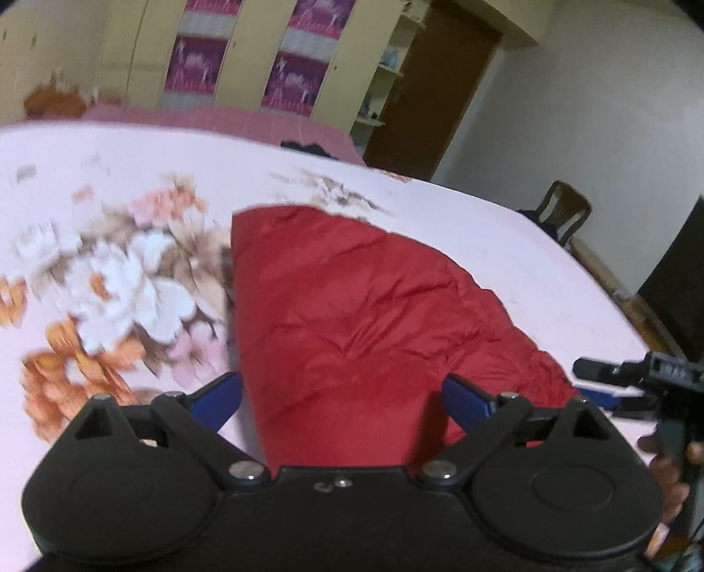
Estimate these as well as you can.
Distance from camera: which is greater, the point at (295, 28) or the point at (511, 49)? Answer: point at (511, 49)
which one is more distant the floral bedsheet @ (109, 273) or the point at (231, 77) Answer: point at (231, 77)
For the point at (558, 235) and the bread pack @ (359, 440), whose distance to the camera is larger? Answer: no bread pack in this image
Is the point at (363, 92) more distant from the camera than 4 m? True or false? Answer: false
